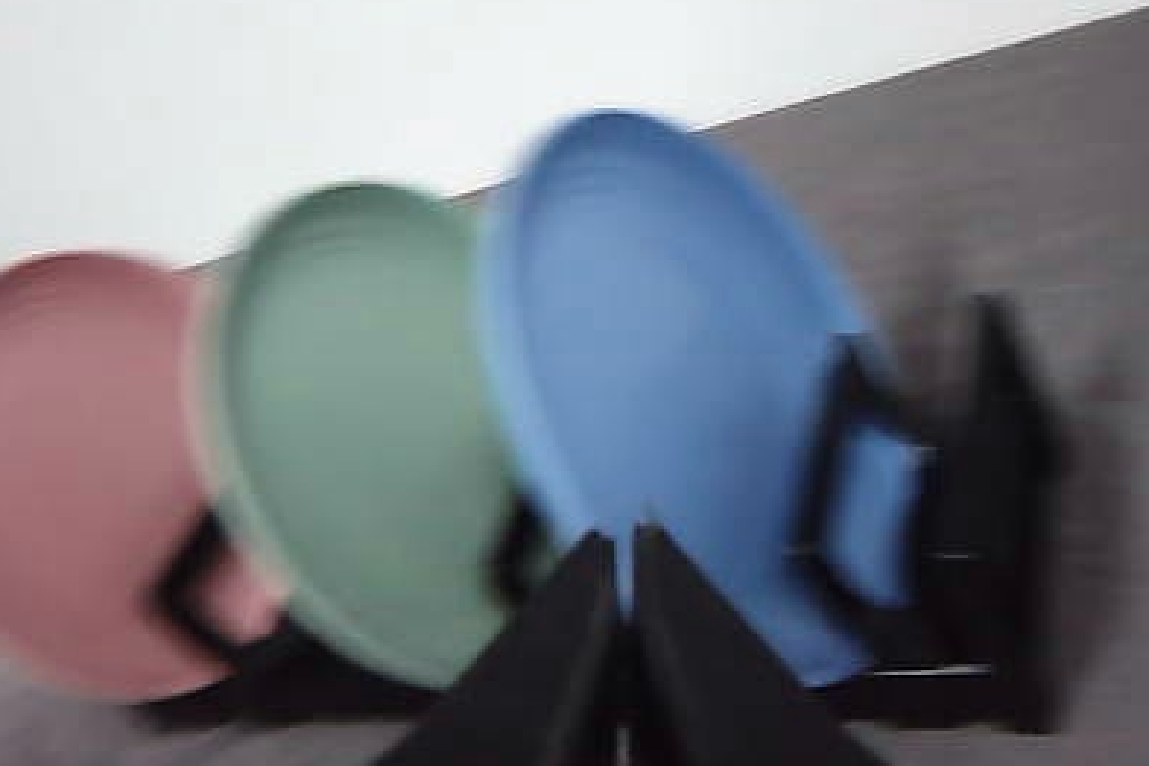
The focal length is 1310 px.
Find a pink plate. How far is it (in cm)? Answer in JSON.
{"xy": [51, 486], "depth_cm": 57.3}
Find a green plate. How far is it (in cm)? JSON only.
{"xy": [349, 428], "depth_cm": 48.5}
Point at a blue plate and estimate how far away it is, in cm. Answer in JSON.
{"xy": [668, 317], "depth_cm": 46.4}
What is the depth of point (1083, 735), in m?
0.394
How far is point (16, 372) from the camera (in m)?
0.577
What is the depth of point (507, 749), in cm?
8.3
